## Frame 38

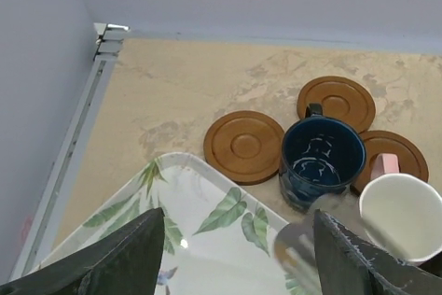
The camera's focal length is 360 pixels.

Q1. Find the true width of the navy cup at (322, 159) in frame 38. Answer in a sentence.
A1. It measures about 3.4 inches.

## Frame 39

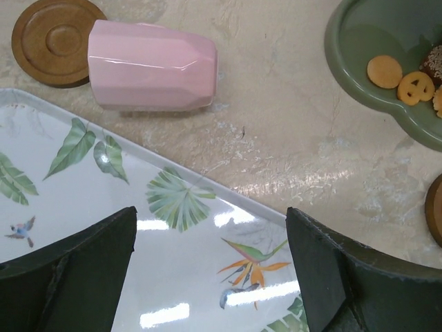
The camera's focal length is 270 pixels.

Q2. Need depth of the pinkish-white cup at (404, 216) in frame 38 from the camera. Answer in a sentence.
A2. Its depth is about 13.8 inches.

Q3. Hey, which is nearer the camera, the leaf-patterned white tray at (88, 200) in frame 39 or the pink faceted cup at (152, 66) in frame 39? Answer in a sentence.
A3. I'd say the pink faceted cup.

